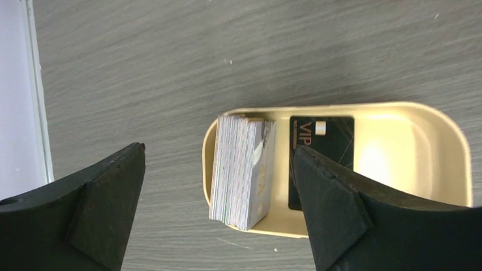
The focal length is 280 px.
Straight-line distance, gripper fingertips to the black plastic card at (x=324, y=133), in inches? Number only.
5.2
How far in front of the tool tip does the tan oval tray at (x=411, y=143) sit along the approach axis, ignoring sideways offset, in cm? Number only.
4.3
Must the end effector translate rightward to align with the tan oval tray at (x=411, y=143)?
Yes.
